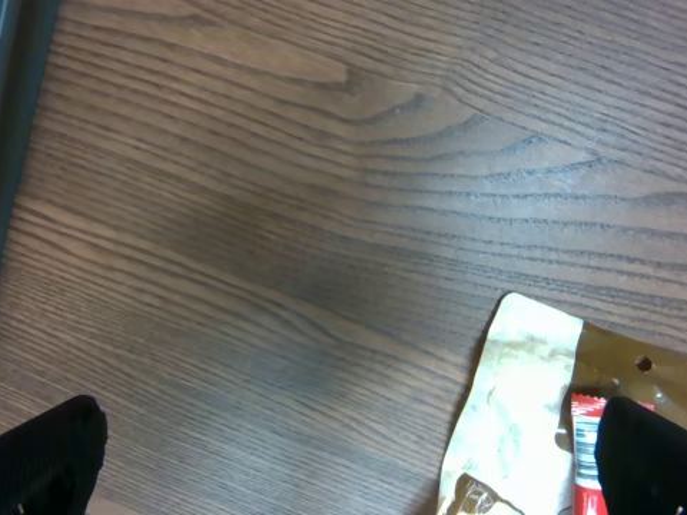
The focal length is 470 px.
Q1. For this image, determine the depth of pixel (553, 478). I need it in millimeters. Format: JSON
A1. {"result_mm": 246}

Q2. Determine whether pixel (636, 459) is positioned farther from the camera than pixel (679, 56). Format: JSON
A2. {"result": false}

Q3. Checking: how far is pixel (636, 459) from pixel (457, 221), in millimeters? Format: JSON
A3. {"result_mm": 172}

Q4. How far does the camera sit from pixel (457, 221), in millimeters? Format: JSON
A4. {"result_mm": 239}

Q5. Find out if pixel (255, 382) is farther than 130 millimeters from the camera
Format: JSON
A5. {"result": true}

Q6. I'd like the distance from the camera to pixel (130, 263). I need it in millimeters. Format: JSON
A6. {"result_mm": 259}

